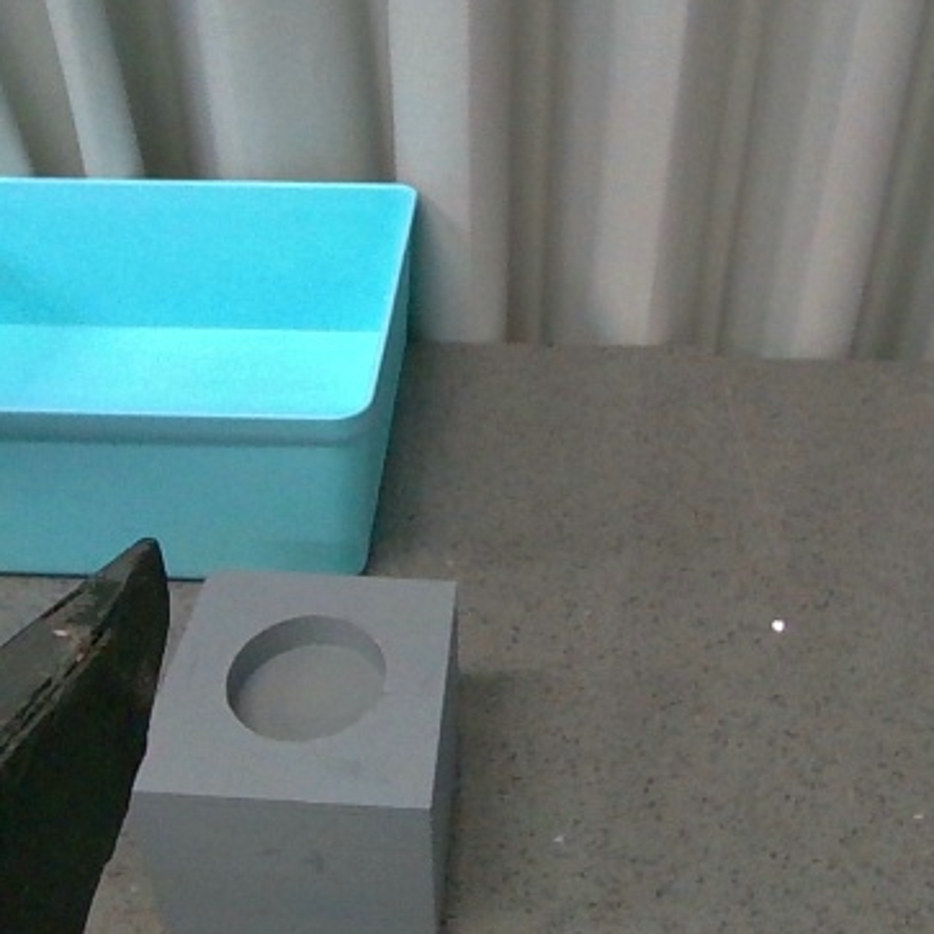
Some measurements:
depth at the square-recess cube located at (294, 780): 29cm
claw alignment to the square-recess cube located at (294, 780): left by 6cm / down by 18cm
